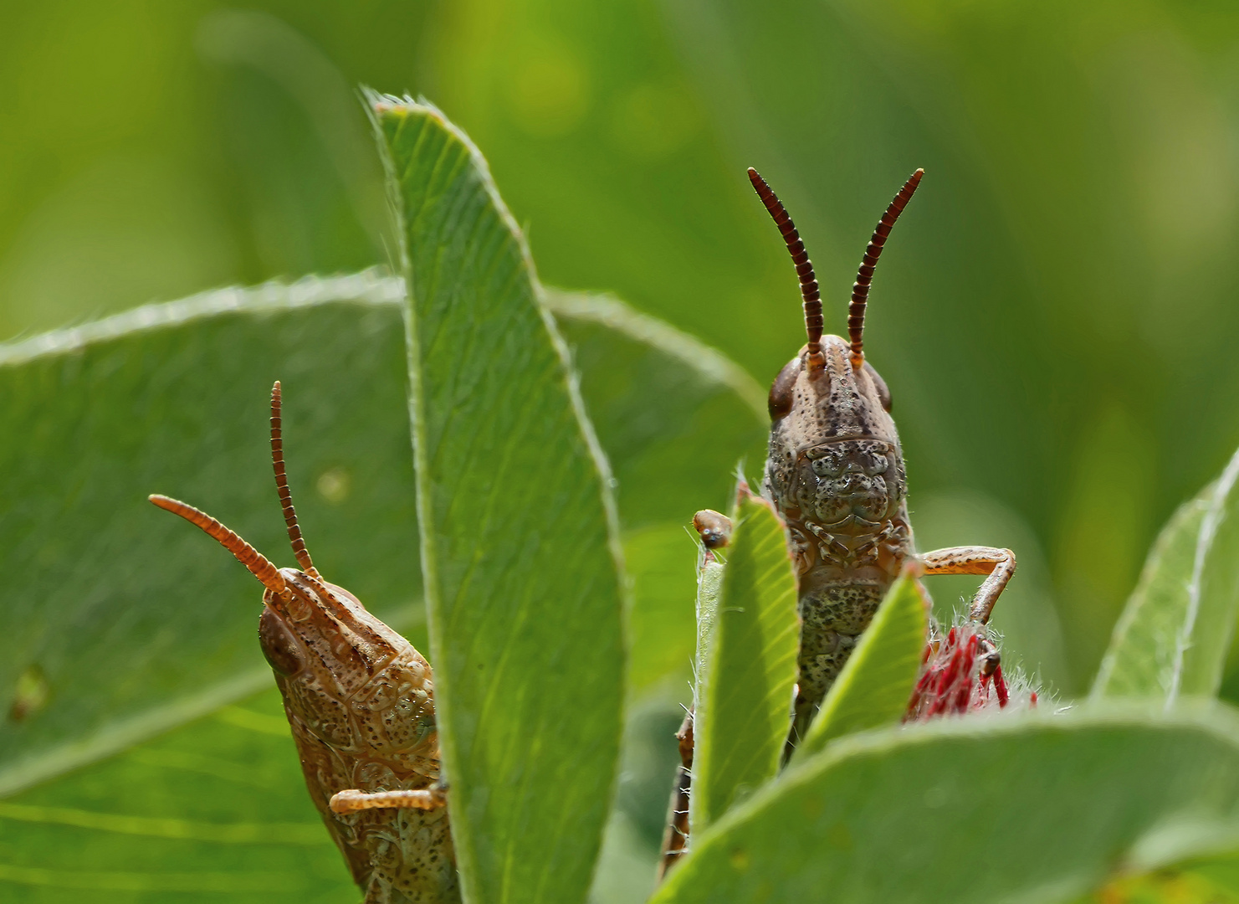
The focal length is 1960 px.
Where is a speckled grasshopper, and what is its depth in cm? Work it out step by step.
Position in the image: (835, 496)
Opposite edges: (682, 854), (914, 174)
Span in the image = sqrt((914 - 682)^2 + (854 - 174)^2) = 718 px
Real span ≈ 1.6 cm
Distance = focal length * real span / span in the image = 1960 * 1.6 / 718 = 4.4 cm
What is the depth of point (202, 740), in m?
0.047
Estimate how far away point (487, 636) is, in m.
0.032
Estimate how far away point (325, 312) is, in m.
0.047
